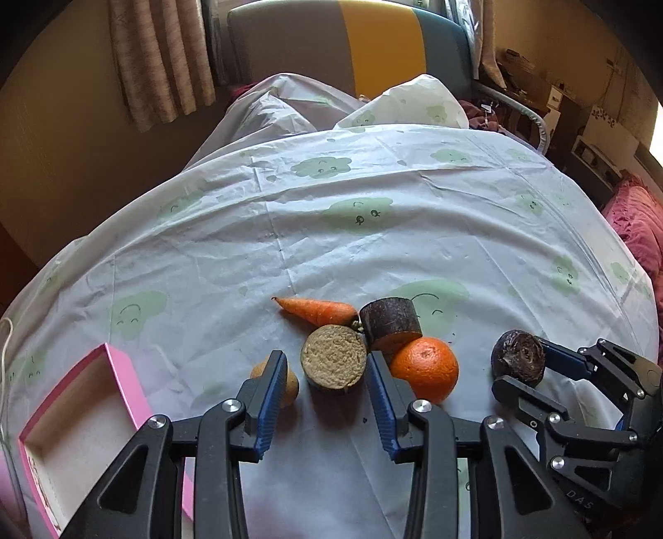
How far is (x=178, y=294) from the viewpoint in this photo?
0.179 m

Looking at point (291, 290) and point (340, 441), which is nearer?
point (340, 441)

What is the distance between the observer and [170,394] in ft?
0.452

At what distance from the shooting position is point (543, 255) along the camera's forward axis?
19.3 centimetres

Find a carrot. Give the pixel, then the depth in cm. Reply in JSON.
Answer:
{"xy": [317, 311], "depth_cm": 15.5}

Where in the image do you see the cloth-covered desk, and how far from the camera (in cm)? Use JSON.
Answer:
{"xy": [373, 249], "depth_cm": 19.6}

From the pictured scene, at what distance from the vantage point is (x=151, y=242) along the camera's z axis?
206mm

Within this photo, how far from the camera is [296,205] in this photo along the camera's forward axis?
22.3 cm

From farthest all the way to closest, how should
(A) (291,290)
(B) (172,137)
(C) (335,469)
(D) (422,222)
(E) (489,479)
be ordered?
(B) (172,137), (D) (422,222), (A) (291,290), (C) (335,469), (E) (489,479)

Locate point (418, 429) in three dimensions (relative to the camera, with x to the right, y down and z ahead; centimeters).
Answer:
(3.0, 4.5, 7.0)

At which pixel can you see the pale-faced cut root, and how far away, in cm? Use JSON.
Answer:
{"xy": [334, 362], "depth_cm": 12.8}

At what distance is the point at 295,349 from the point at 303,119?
0.449 m

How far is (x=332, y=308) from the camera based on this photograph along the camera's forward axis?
6.02 inches

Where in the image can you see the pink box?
(79, 415)

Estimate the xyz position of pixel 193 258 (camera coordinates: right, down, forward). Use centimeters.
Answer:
(-11.4, -2.6, 19.7)

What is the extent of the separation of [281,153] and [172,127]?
782 millimetres

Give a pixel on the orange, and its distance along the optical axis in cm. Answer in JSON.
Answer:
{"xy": [425, 367], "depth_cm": 11.6}

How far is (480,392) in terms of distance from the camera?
13.3 cm

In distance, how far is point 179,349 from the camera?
155 millimetres

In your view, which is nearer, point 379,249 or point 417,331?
point 417,331

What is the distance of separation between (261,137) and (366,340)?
40.9 cm

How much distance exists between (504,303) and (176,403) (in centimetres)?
25.0
